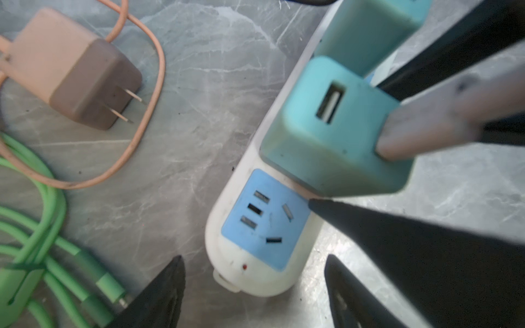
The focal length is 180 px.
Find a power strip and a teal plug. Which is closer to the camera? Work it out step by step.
Power strip: at (263, 228), depth ≈ 8.6 cm
Teal plug: at (318, 145), depth ≈ 5.1 cm
Depths: 5.1 < 8.6
Answer: teal plug
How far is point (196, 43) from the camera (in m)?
0.13
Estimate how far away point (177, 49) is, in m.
0.13
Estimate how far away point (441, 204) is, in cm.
13.2
